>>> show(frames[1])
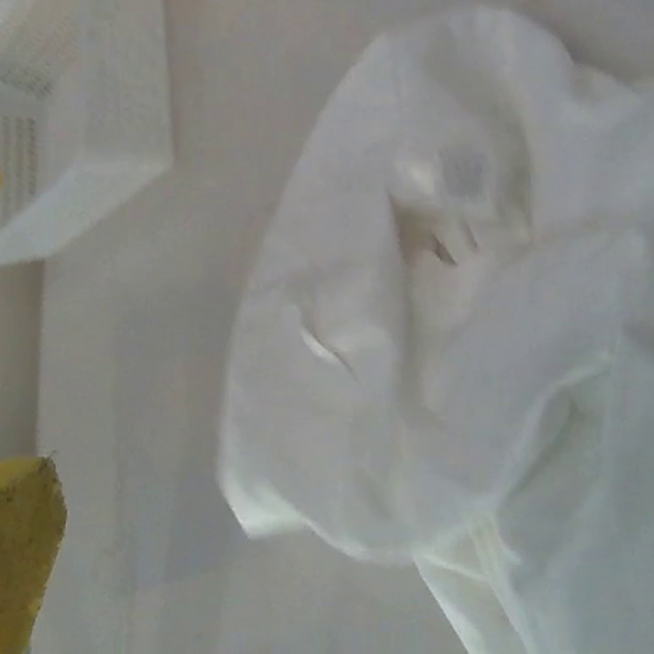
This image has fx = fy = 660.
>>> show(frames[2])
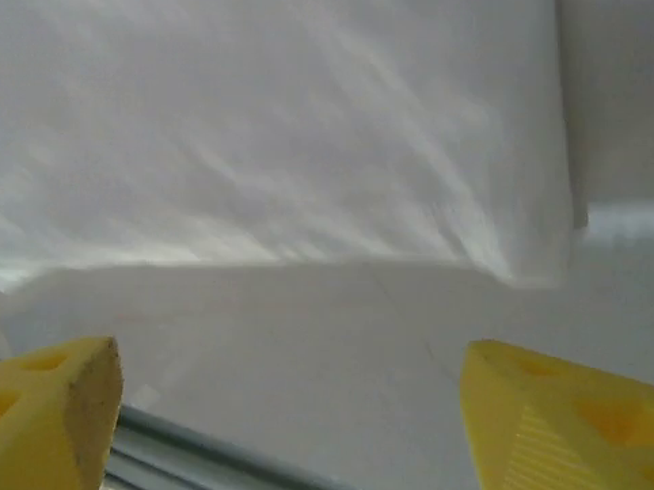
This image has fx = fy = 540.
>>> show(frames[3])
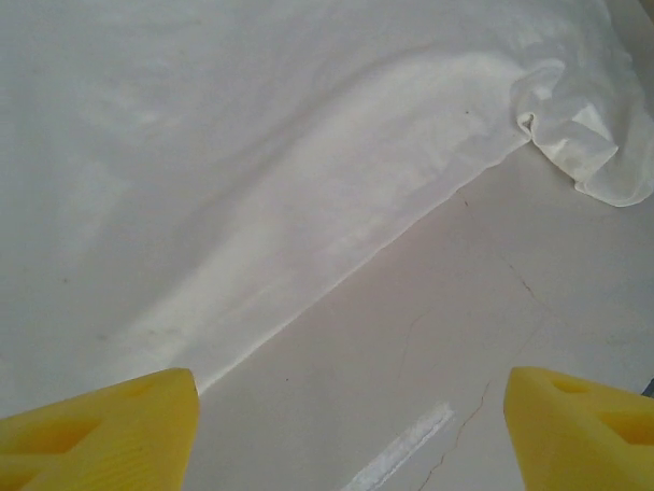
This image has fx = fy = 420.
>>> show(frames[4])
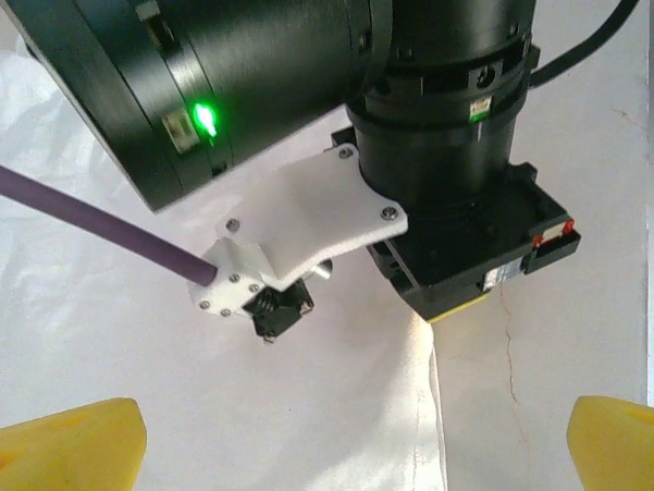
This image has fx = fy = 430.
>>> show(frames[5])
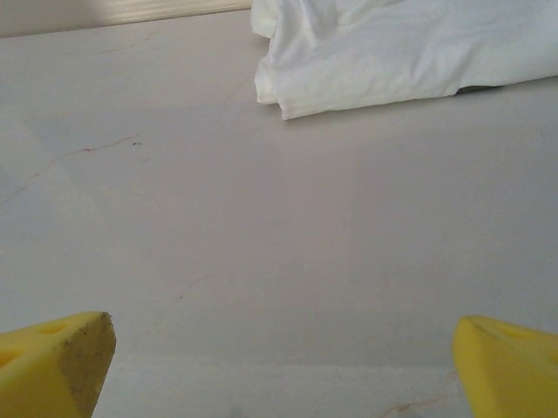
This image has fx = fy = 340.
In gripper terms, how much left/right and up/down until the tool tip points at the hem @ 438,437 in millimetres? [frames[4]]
Needs 48 millimetres right and 121 millimetres down to point at the hem @ 438,437.
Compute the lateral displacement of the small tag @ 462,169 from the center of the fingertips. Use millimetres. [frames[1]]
Approximately 48 millimetres right.
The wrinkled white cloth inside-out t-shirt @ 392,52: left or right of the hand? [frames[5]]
Going by the photo, right.
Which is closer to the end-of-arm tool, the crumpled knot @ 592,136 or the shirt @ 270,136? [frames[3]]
It's the shirt that's closer.
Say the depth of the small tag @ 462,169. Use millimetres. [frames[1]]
344 millimetres from the camera.
